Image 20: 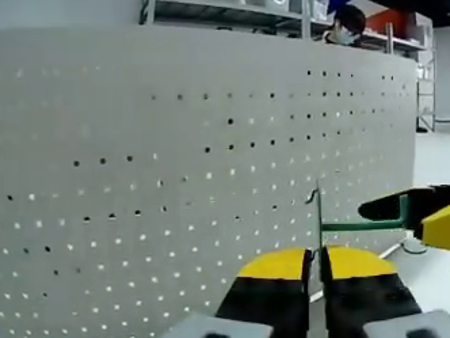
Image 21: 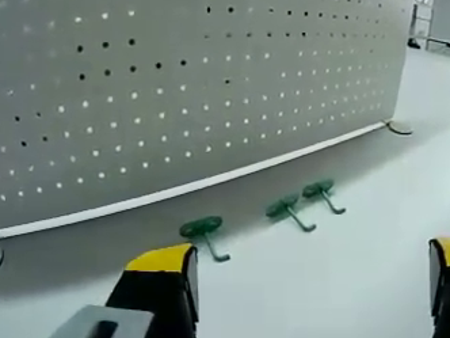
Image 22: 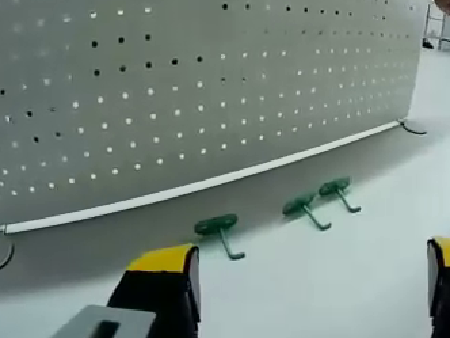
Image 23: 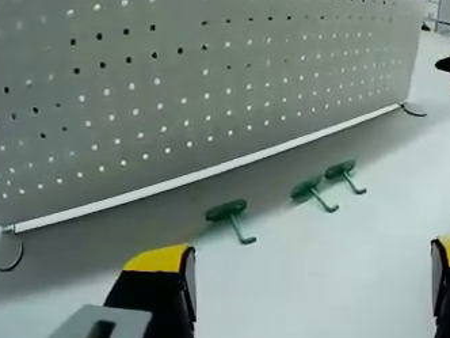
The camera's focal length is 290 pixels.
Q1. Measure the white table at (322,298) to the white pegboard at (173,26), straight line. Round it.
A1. Somewhere around 27 cm.

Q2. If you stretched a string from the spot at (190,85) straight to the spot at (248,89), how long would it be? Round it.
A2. 7 cm

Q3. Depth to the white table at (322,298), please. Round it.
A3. About 21 cm.

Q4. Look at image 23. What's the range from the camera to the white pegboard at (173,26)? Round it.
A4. It's roughly 24 cm from the lens.

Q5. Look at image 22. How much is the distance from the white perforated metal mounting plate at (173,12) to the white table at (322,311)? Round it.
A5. 29 cm

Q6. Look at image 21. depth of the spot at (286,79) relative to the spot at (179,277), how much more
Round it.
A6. The spot at (286,79) is farther by 24 cm.

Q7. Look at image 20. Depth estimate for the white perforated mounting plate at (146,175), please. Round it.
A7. That's 26 cm.

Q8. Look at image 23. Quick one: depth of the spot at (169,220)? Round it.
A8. Maybe 30 cm.

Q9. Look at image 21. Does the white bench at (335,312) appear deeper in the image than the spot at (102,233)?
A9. no

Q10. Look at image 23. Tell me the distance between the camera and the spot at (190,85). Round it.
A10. It's roughly 28 cm from the lens.

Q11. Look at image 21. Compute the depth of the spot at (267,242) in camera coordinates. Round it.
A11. About 28 cm.

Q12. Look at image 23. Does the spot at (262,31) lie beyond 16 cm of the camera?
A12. yes

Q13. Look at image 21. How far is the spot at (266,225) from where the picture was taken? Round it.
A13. It's about 30 cm away.

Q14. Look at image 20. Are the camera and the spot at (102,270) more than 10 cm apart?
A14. yes

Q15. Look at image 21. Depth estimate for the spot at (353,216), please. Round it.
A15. I'd say 30 cm.

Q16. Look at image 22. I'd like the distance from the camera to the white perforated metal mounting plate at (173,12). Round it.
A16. About 24 cm.

